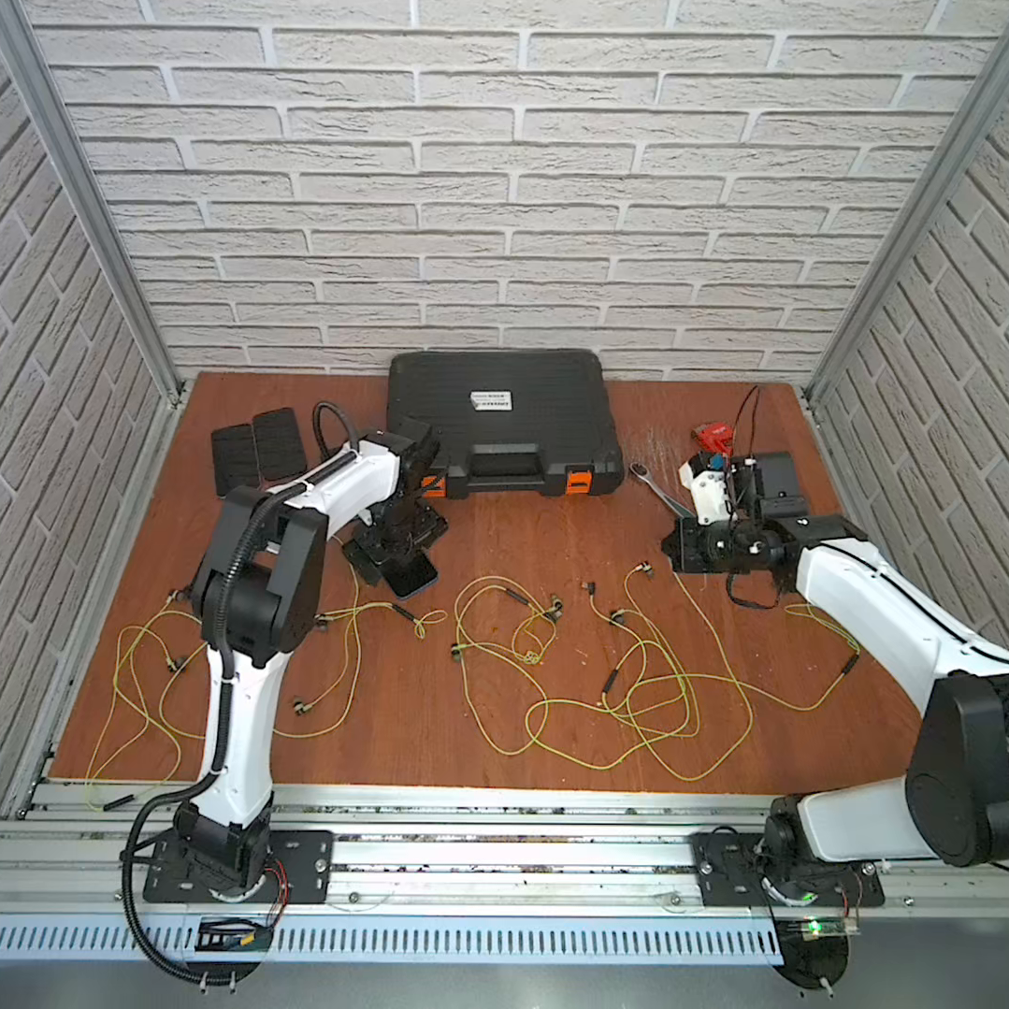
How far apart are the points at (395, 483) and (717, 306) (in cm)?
70.3
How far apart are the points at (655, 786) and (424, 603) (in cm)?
37.5
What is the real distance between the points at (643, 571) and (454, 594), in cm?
28.1
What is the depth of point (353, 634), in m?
0.935
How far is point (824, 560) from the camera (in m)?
0.597
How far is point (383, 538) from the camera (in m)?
0.890
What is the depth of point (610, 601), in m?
0.973
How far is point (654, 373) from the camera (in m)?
1.256
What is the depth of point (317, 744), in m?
0.845
